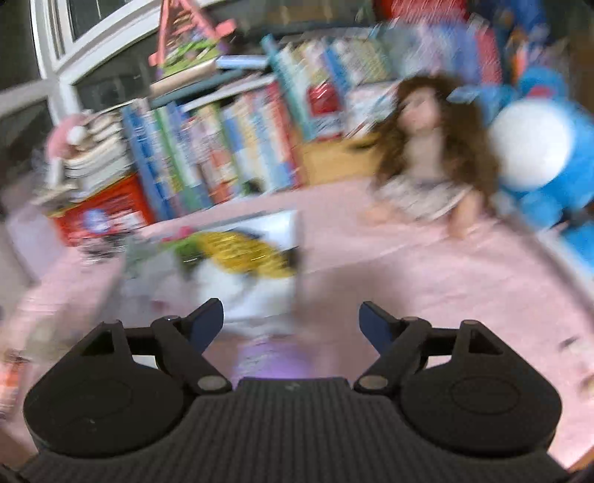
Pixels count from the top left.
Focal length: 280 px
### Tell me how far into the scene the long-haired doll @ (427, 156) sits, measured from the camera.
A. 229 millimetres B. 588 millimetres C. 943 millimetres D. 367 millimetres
D

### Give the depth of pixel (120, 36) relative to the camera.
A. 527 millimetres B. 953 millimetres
A

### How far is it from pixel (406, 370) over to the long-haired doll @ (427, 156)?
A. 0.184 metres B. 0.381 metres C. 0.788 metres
B

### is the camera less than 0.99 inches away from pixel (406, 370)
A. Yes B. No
B

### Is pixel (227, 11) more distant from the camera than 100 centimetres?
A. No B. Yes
A

